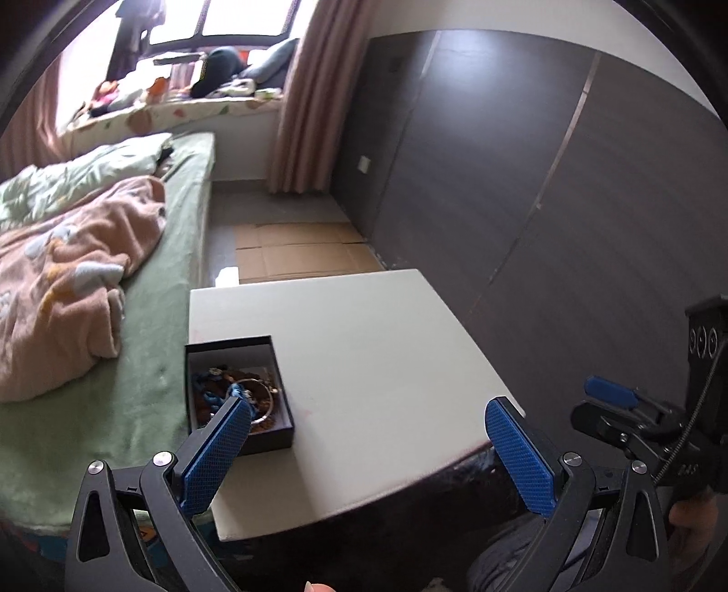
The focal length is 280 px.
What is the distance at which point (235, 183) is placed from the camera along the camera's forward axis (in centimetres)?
154.8

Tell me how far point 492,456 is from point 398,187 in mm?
1144

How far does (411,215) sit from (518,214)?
1.717 ft

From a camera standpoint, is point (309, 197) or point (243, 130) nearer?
point (243, 130)

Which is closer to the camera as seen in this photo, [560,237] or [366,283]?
[366,283]

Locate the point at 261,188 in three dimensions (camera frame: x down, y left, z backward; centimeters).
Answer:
(-86.7, 70.9, -167.0)

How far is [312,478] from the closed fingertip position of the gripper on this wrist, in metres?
0.194

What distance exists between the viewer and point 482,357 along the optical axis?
444 mm

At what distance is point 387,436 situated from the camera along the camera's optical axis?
31.5cm

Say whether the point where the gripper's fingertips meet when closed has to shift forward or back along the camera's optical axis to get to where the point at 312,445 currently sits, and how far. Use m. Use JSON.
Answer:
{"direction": "forward", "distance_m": 0.154}

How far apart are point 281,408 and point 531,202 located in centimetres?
77.2

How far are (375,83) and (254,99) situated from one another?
721 mm

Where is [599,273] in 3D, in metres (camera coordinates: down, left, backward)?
(-0.104, -0.562, -0.495)

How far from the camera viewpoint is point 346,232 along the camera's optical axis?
60.30 inches

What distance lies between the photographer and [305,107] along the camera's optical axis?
4.111ft

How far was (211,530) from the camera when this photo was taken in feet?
0.642

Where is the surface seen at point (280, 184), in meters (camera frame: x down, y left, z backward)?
(-0.831, 0.544, -1.570)

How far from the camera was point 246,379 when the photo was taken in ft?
0.925

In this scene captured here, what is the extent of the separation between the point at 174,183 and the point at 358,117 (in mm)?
1190

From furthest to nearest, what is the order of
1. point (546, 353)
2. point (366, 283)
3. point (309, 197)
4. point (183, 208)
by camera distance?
point (309, 197) → point (546, 353) → point (183, 208) → point (366, 283)

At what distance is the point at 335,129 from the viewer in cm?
144.8

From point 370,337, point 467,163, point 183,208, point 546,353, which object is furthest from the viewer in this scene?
point 467,163

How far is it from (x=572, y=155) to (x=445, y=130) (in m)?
0.520

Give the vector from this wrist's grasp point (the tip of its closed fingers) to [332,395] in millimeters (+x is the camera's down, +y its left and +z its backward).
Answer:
(64, 41, -208)

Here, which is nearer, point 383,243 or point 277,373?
point 277,373

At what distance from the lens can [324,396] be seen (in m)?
0.334

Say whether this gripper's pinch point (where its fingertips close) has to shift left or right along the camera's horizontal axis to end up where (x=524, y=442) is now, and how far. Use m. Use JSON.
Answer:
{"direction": "right", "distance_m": 0.052}
